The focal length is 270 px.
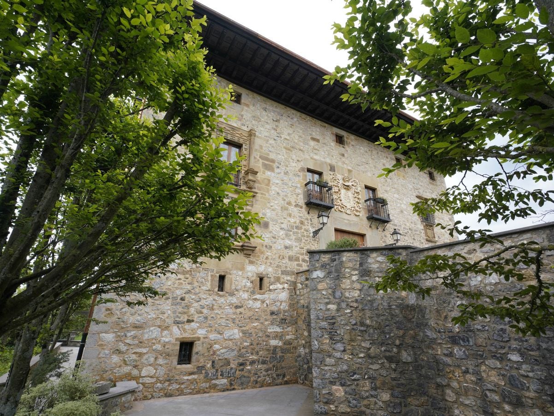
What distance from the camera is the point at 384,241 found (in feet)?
33.0

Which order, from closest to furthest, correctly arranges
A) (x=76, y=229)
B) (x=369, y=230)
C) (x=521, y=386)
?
(x=76, y=229), (x=521, y=386), (x=369, y=230)

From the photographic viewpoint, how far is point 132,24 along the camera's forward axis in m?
1.73

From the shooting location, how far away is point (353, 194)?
10.0 meters

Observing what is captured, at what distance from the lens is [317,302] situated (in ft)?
16.6

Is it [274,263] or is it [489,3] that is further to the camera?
[274,263]

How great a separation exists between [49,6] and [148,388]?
6.24 m

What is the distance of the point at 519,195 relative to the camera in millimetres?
2378

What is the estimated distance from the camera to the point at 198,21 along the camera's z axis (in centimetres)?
244

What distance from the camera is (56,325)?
4.12 meters

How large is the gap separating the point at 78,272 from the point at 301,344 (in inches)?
238

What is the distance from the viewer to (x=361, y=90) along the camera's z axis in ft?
8.84

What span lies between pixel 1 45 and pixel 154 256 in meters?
1.96

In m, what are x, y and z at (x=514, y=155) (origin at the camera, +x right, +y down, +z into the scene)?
(1.61, -0.36, 1.82)

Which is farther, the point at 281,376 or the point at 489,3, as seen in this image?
the point at 281,376

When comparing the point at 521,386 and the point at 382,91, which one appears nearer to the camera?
the point at 382,91

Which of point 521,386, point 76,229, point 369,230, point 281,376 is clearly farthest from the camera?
point 369,230

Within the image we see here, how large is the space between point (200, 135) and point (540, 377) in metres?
5.00

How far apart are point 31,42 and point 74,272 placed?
63.2 inches

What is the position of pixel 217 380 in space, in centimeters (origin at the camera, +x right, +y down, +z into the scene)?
(-133, 386, 593)

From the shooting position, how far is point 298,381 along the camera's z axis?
673 centimetres

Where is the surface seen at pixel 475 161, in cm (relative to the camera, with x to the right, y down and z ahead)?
(166, -39, 224)

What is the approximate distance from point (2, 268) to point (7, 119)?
4.83 ft
